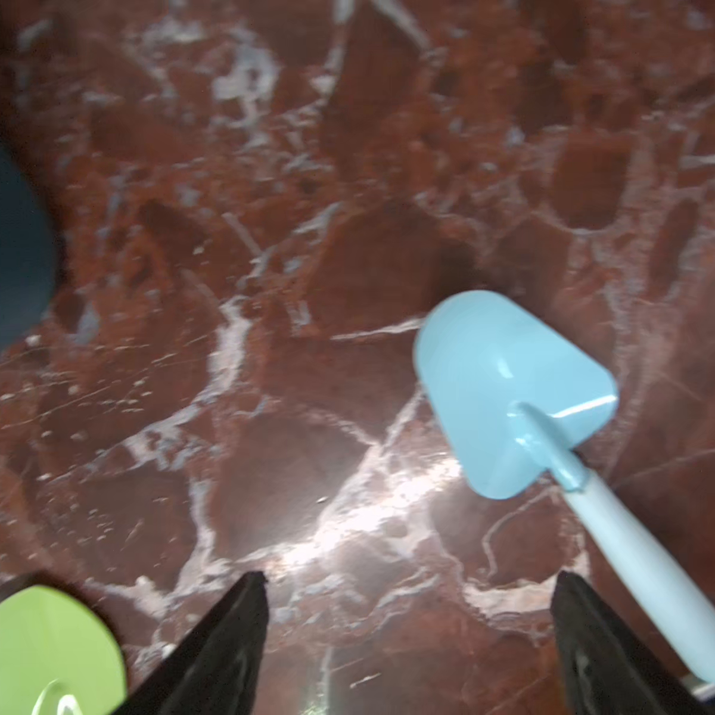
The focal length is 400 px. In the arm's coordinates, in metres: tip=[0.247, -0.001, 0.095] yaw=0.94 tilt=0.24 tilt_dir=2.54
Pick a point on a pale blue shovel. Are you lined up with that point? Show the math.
Pale blue shovel: pixel (522, 395)
Spot straight below the gripper: (413, 429)
Error right in the image: about 0.046 m
Error up in the image: about 0.018 m
Image right, in the arm's axes = (cos(yaw), sin(yaw)) = (cos(0.94), sin(0.94)) = (0.590, 0.808)
Image up, in the arm's axes = (-sin(yaw), cos(yaw)) = (-0.808, 0.590)
Move = error right * image right + error up * image up = 0.046 * (0.590, 0.808) + 0.018 * (-0.808, 0.590) = (0.013, 0.048) m
New position = tip + move = (0.247, -0.001) + (0.013, 0.048) = (0.260, 0.047) m
Distance to move = sqrt(0.013^2 + 0.048^2) = 0.050 m
Lined up (within 0.02 m)? 0.050 >= 0.02, so no
